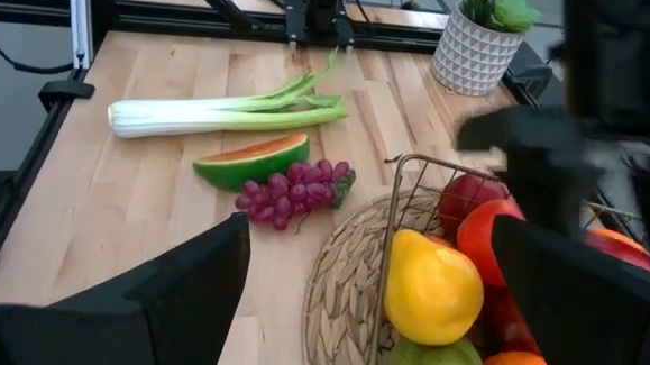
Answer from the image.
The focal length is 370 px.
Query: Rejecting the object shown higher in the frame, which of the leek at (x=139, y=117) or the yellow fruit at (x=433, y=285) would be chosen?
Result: The yellow fruit.
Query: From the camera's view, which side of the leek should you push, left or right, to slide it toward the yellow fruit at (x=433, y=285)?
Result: Left.
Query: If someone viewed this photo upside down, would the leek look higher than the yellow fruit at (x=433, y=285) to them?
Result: No.
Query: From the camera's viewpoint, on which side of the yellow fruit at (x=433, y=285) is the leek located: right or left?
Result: Left.
